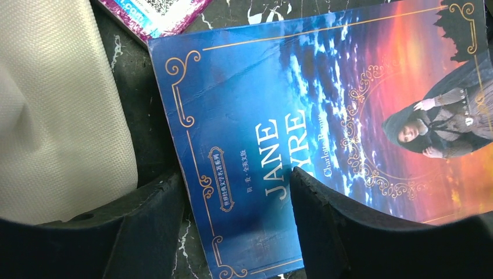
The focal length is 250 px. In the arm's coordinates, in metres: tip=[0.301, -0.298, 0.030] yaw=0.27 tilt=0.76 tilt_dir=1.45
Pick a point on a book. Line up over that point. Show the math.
Book: pixel (343, 94)
Where the gripper would land: (237, 171)
Offset right in the image ≈ 0.061 m
Offset up in the image ≈ 0.045 m
Image right, in the arm's axes = (cos(yaw), sin(yaw)) = (cos(0.27), sin(0.27)) = (0.964, 0.267)
Image up, in the arm's axes = (-sin(yaw), cos(yaw)) = (-0.267, 0.964)
Move = offset right × image right + offset up × image up = 0.061 × (0.964, 0.267) + 0.045 × (-0.267, 0.964) = (0.047, 0.060) m
New position = tip + move = (0.301, -0.298) + (0.047, 0.060) = (0.348, -0.238) m
Length of the move = √(0.047² + 0.060²) = 0.076 m
Lined up before the move (within 0.02 m)? 0.076 ≥ 0.02, so no
